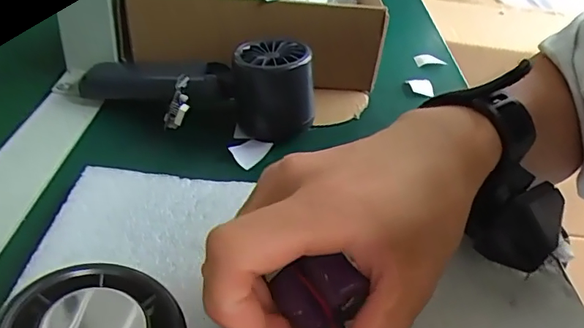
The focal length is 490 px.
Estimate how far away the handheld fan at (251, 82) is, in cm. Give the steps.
Edge pixels: (79, 91), (313, 91)
Physical span ≈ 16.7 cm
Apparent span = 313 − 79 = 234 px
Distance = focal length × physical span / apparent span = 490 × 16.7 / 234 = 35.0 cm
